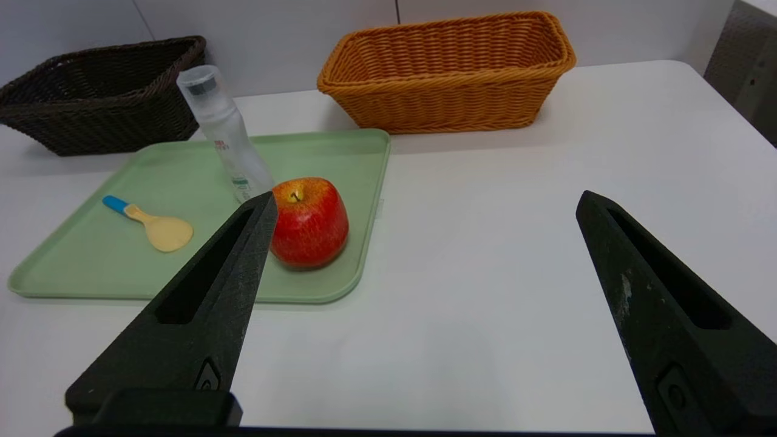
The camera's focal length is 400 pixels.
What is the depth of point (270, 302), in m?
0.346
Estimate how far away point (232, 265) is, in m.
0.087
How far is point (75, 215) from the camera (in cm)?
47.4
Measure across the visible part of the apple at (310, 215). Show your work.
Physical size ≈ 8.1 cm
Opposite edges: (309, 269), (311, 177)
Size in pixels = √((311 − 309)² + (269 − 177)²) = 92 px
